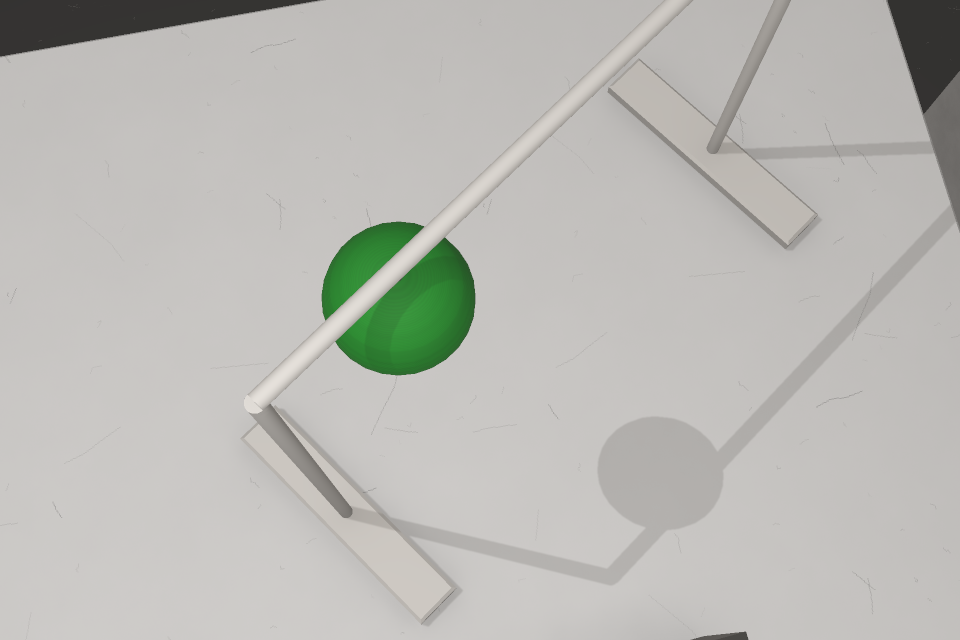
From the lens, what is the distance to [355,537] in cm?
76.4

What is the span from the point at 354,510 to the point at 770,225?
1.064 feet

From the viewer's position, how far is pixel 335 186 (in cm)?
83.7

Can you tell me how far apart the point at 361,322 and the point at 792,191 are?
45.3 centimetres

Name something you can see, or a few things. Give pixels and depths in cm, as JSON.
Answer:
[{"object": "ball", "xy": [409, 308], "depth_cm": 46.9}]

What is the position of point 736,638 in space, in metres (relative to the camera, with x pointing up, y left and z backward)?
(-0.164, -0.132, -0.645)

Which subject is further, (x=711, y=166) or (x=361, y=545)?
(x=711, y=166)

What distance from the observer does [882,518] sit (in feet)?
2.56

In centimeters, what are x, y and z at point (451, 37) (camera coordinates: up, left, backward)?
(19.5, 2.0, -86.6)

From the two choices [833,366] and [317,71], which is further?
[317,71]

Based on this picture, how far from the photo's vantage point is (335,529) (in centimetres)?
76.6

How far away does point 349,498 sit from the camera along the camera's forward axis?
771mm

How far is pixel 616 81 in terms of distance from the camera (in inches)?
33.30

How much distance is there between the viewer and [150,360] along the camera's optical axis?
805mm

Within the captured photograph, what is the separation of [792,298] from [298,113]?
0.35 m

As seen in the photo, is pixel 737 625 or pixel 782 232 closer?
pixel 737 625

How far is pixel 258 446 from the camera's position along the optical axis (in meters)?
0.78

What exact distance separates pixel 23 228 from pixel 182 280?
113 millimetres
